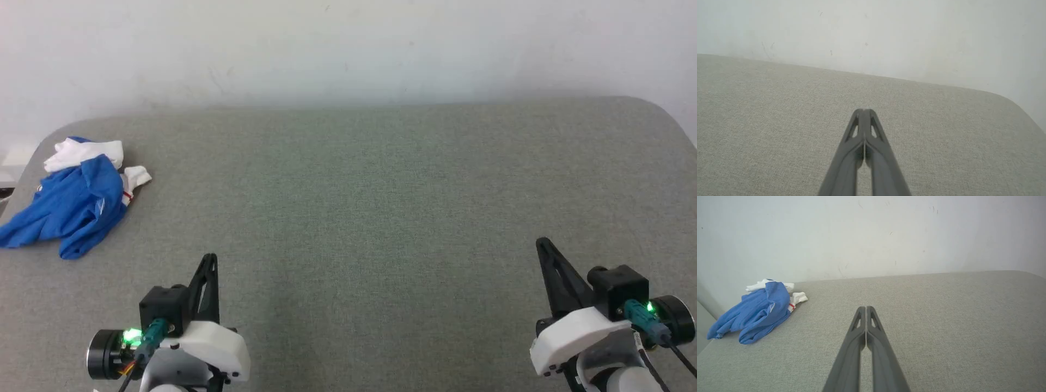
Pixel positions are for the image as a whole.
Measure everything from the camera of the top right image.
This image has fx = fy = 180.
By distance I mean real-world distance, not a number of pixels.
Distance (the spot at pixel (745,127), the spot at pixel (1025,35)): 735 mm
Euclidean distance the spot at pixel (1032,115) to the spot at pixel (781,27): 952 mm
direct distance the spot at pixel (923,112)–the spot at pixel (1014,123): 202 mm
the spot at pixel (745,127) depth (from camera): 286 mm
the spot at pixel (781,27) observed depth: 624 mm
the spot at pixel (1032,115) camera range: 651 mm
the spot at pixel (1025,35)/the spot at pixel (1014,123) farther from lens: the spot at pixel (1025,35)
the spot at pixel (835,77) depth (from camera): 465 mm
